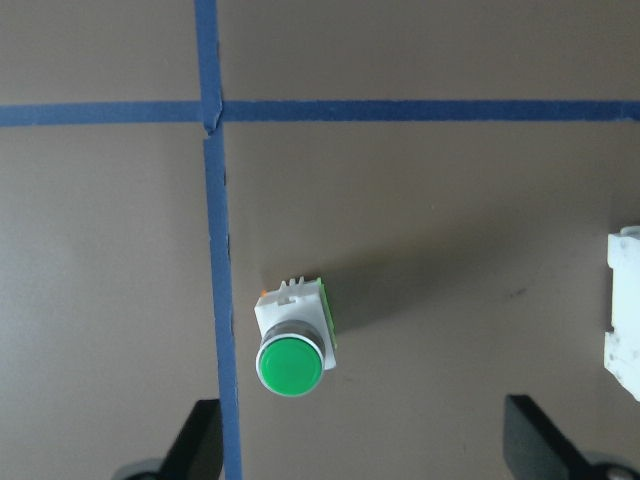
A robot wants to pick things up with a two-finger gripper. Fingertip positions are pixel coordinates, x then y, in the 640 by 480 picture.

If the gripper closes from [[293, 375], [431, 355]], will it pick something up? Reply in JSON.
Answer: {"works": false, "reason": "finger_hits_object"}

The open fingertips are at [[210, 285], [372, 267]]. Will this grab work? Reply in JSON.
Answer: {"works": false, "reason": "slips"}

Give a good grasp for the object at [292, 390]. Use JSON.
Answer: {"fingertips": [[246, 346], [348, 318]]}

